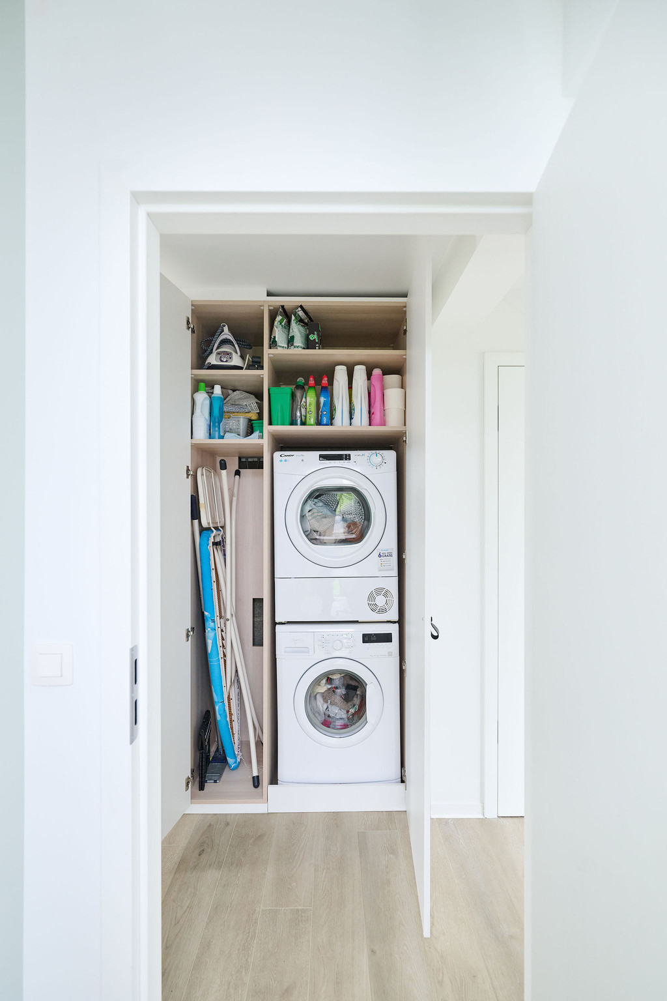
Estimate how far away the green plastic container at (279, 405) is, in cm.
255.1
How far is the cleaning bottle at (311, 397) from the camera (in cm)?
256.4
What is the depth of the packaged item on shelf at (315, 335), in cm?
260.0
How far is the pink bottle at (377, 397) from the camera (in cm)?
255.5
